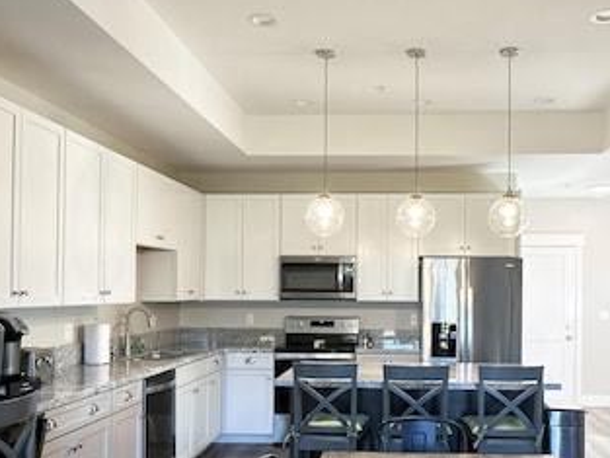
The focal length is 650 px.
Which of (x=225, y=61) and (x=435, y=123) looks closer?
(x=225, y=61)

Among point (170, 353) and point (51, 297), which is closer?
point (51, 297)

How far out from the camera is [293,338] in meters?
6.44

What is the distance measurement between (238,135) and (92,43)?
2.40 m

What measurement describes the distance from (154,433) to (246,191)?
10.2 feet

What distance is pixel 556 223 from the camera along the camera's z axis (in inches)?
312

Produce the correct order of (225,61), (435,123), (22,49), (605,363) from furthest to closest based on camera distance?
(605,363)
(435,123)
(225,61)
(22,49)

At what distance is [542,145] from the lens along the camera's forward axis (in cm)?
557

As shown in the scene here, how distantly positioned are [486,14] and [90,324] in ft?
11.1

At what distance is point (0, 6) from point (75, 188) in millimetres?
1270

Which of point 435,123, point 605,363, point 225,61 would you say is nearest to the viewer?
point 225,61

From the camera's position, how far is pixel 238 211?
6.52 meters

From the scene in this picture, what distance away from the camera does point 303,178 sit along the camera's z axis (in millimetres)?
6830

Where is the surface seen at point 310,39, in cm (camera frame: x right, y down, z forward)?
(5, -116, 412)

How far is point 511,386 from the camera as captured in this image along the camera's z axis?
3.65m

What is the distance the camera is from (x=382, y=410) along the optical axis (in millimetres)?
4014

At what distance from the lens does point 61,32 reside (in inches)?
127

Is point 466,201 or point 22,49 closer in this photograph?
point 22,49

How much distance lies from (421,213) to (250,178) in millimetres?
2929

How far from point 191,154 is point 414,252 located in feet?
7.42

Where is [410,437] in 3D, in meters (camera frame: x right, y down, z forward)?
(0.68, 1.35, 4.08)

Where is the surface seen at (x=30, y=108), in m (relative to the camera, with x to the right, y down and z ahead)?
(-1.69, -0.74, 4.27)

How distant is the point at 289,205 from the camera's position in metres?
6.43
